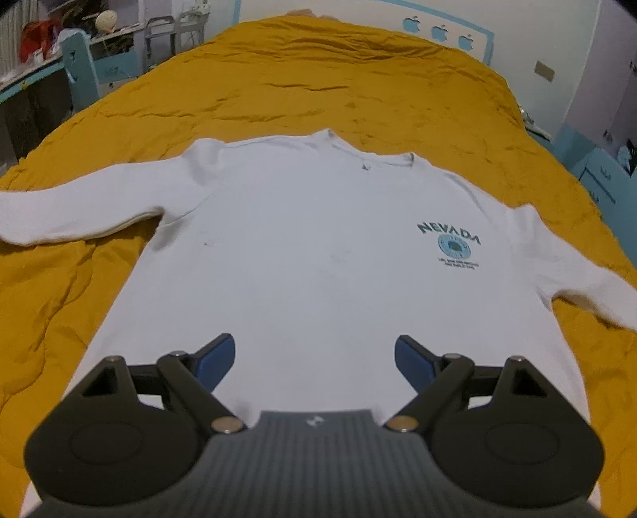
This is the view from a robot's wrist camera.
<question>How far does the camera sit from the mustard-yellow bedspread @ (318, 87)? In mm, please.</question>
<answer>849 mm</answer>
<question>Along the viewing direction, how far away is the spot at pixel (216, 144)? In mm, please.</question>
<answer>449 mm</answer>
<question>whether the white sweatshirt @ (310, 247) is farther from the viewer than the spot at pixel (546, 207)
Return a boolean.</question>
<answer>False</answer>
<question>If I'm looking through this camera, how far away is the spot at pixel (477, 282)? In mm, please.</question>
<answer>331 mm</answer>
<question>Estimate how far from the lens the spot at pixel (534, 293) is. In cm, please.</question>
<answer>33.0 cm</answer>
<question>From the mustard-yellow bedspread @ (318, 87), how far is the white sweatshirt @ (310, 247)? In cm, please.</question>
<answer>76.3 cm</answer>
